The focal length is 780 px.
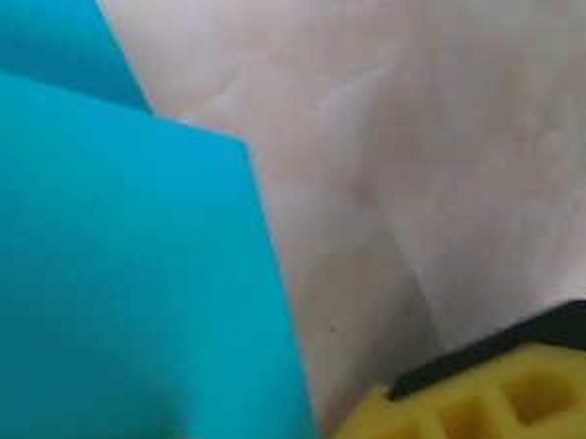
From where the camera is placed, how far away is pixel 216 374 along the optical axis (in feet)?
0.362

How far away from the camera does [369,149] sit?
0.469 feet

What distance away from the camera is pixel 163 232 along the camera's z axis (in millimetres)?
100

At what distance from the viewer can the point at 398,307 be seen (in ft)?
0.503

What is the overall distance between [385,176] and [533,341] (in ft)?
0.135

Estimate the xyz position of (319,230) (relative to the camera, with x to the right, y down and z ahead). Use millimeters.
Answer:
(4, 2, 134)

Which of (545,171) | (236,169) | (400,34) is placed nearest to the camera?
(236,169)

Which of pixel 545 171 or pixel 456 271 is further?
pixel 545 171

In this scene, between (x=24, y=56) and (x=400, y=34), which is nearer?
(x=24, y=56)

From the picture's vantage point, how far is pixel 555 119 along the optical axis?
0.198m

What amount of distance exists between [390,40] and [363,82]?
0.038 feet

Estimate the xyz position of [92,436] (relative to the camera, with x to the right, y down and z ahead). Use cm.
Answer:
(-2.5, 2.7, 9.6)

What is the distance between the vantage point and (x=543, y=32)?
0.190m

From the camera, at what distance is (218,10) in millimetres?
114

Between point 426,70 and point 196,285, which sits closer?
point 196,285

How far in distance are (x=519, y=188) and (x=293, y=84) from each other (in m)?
0.081

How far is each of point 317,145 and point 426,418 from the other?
47 mm

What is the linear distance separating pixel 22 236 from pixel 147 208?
0.017 meters

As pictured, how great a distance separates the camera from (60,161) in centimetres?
8.8

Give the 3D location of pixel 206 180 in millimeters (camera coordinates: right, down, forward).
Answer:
(-12, -5, 105)

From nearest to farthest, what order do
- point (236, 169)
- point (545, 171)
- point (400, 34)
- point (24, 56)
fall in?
point (24, 56)
point (236, 169)
point (400, 34)
point (545, 171)

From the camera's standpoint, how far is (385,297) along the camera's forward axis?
15.0 cm
